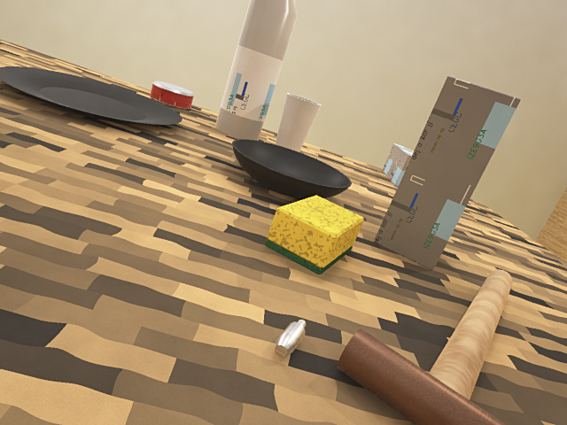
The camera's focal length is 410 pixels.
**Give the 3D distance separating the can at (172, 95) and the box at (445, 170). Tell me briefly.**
Estimated: 58.5 cm.

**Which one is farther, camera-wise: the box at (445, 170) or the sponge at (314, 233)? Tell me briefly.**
I'd go with the box.

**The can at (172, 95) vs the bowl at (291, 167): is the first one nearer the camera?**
No.

